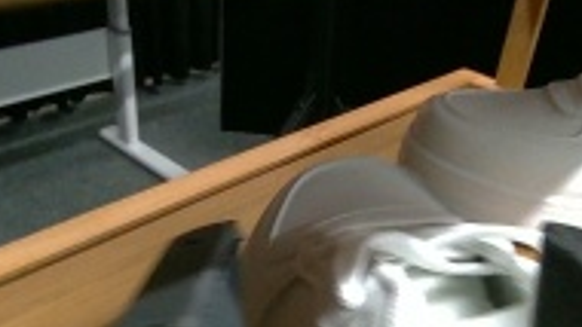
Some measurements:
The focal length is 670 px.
(1) Is the point at (x=145, y=160) further away from the camera than the point at (x=485, y=111)?
Solution: Yep.
(2) Is the point at (x=467, y=120) further away from the camera than the point at (x=179, y=310)?
Solution: Yep.
(3) Is the point at (x=81, y=53) further away from the camera than the point at (x=565, y=129)?
Solution: Yep.
(4) Estimate how far from the lens the point at (x=320, y=132) is.
Solution: 0.422 m.
(5) What's the spatial distance between the point at (x=179, y=310) and the point at (x=320, y=132)?
Solution: 0.348 m.
